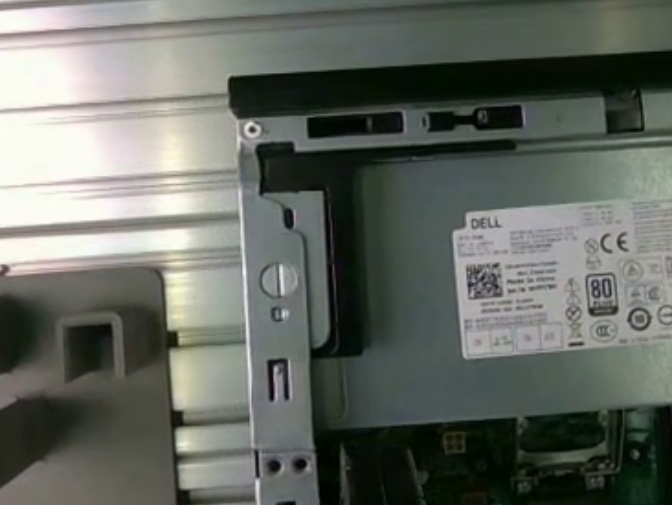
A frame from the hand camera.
In the actual world, the grey holder at 17,448 is how far from pixel 333,237? Round it. Reply in plain English.
Answer:
Straight line: 8 in.
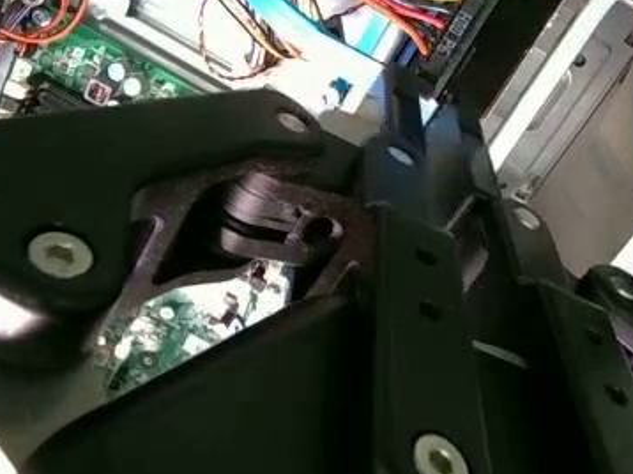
In the actual world, the disk at 492,15 is how far from pixel 301,425? Round it. Reply in plain English.
Answer:
Straight line: 5 in.
